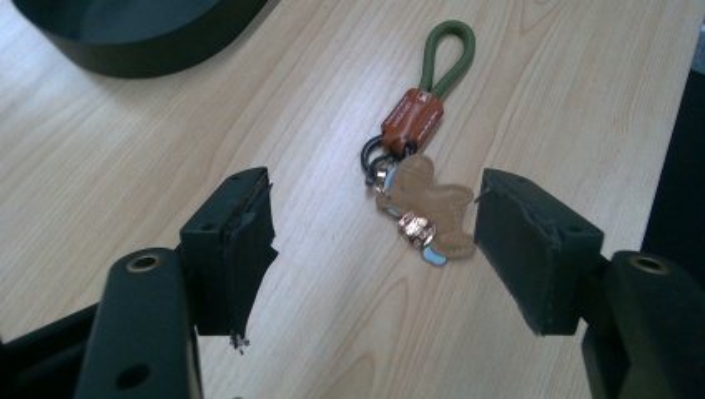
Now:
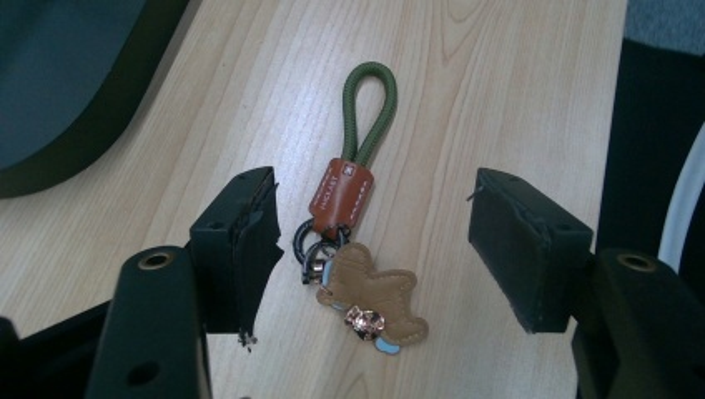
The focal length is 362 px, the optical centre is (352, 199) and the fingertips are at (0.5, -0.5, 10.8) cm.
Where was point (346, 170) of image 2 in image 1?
[421, 98]
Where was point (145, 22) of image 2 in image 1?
out of view
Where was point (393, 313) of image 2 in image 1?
[445, 225]
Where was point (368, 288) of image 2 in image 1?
[425, 198]
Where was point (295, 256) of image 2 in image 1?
[360, 165]
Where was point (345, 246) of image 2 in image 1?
[410, 157]
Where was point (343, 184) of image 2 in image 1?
[416, 108]
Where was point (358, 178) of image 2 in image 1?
[430, 107]
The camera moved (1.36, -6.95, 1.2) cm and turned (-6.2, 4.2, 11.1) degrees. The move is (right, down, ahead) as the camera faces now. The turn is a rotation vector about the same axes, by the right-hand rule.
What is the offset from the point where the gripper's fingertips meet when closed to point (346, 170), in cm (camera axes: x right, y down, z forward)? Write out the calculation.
Match in image 1: (421, 98)
Lens distortion: small
With the camera's turn undone = (421, 98) rotated by (6.2, -4.2, -11.1) degrees = (371, 46)
Shift in y = 46 - 170 = -124 px
Pixels from centre = 46 - 199 = -153 px
Depth = (focal length * move down - pixels from centre * move ahead) / shift = (362 * (-6.95) - (-153) * 1.2) / (-124) = (-2515.9 - (-183.6)) / (-124) = -2332.3 / (-124) = 18.8 cm
Right of the camera = (x - centre x) * depth / focal length = (346 - 352) * 18.8 / 362 = -0.3 cm
Down from the camera = (y - centre y) * depth / focal length = (170 - 199) * 18.8 / 362 = -1.5 cm
From the fingertips = (right, down, depth) - fingertips = (-0.3, -1.5, 18.8) - (0.5, -0.5, 10.8) = (-0.8, -1.0, 8.0) cm
Between the fingers? no
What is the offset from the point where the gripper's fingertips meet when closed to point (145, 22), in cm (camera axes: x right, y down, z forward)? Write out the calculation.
Match in image 1: out of view, so can't triangulate
Depth by eye ≈ 19.7 cm
Right of the camera ≈ -11.4 cm
Down from the camera ≈ -9.8 cm
From the fingertips = (right, down, depth) - fingertips = (-11.4, -9.8, 19.7) - (0.5, -0.5, 10.8) = (-11.9, -9.3, 8.9) cm
Between the fingers? no
